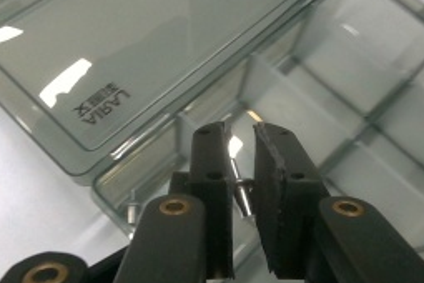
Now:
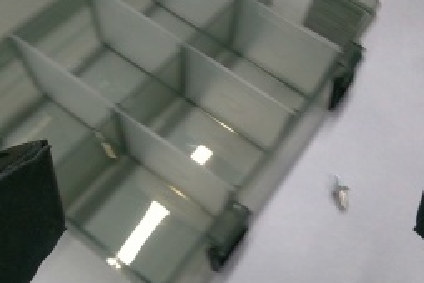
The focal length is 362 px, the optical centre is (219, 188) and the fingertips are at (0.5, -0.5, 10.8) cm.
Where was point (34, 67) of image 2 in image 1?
[183, 134]
